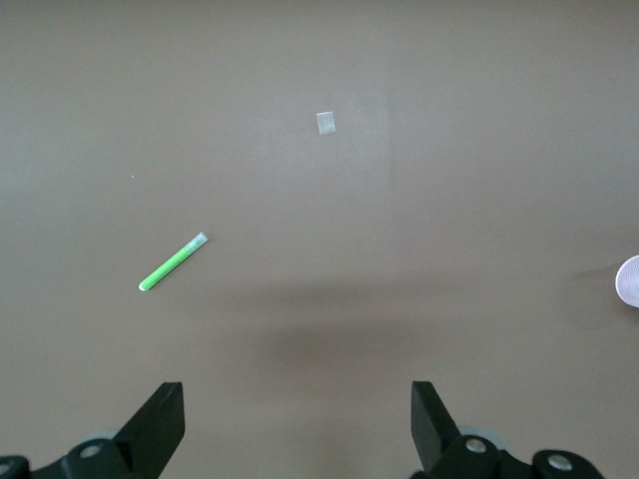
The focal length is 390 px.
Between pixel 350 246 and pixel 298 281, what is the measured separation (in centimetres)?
9.7

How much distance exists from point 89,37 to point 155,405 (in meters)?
0.63

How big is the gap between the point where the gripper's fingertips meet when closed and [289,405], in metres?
0.50

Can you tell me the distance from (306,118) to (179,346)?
0.41 meters

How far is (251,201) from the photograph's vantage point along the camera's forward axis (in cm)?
58.3

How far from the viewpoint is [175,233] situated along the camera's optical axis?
0.59 m

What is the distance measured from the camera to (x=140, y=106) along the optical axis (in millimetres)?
571

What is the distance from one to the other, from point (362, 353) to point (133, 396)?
1.251 ft

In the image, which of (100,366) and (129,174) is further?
(100,366)

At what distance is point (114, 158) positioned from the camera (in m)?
0.58

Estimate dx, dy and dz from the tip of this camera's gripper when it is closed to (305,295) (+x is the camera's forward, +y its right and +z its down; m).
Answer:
(0.434, -0.017, 0.018)

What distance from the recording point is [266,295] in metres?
0.60

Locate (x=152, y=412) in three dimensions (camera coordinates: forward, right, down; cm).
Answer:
(12.5, -5.6, 5.5)

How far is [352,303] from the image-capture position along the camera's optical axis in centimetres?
59.7

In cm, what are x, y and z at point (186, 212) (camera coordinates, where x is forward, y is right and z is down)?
(58.8, -20.8, -4.8)

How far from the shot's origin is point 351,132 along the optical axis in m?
0.57

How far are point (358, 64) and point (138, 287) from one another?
47.6cm

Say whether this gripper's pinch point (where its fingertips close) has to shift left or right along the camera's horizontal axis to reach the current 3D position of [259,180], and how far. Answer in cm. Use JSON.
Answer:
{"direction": "left", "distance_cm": 8.5}

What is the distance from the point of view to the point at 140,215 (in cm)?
59.1

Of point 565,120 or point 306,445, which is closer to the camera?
point 565,120

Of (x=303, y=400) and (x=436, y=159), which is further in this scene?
(x=303, y=400)

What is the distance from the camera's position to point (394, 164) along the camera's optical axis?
1.870ft

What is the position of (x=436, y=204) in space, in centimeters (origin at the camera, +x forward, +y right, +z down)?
(57.5, 17.0, -5.9)

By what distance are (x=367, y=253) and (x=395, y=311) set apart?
10.0 centimetres

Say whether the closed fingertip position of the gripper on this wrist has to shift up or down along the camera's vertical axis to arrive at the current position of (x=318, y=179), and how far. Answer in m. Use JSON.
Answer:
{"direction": "up", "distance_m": 0.158}
